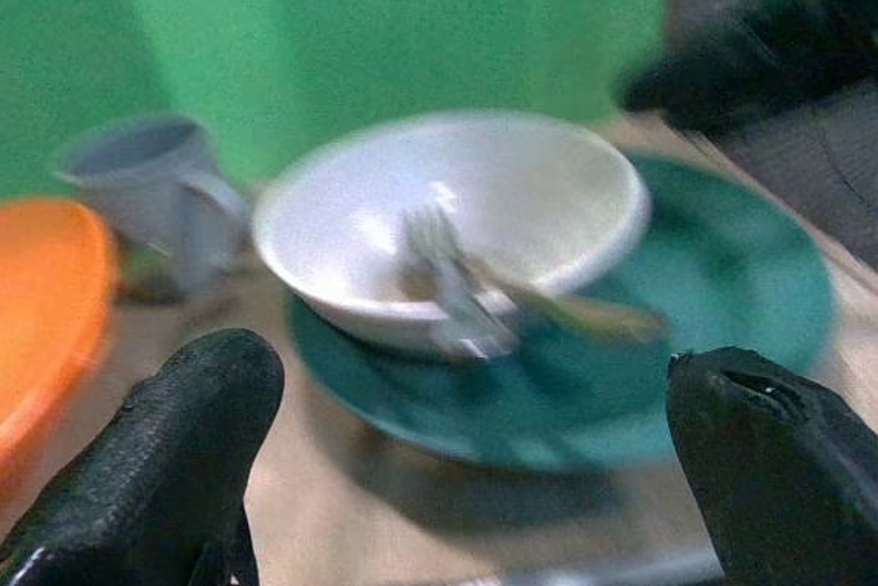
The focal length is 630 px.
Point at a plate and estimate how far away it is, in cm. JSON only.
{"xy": [731, 269], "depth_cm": 27.8}
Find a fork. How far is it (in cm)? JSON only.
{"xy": [469, 333], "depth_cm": 20.3}
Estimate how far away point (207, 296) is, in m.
0.338
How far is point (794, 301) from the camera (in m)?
0.245
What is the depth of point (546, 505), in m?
0.217
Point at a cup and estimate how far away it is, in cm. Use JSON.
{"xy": [146, 172], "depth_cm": 29.1}
